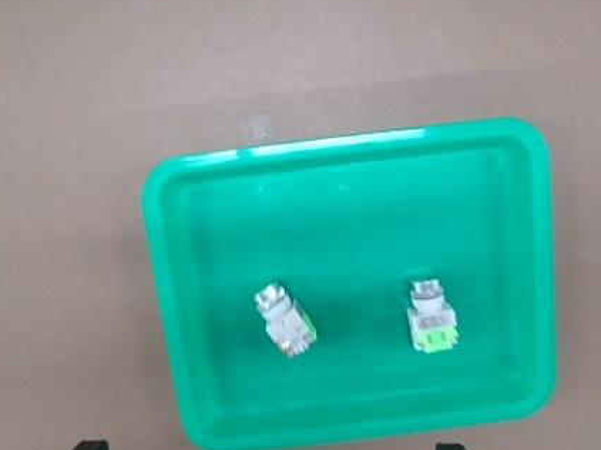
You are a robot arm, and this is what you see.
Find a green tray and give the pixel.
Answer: (x=348, y=205)
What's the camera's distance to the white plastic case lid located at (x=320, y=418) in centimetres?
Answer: not in view
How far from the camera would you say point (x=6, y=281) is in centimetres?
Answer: 48.5 cm
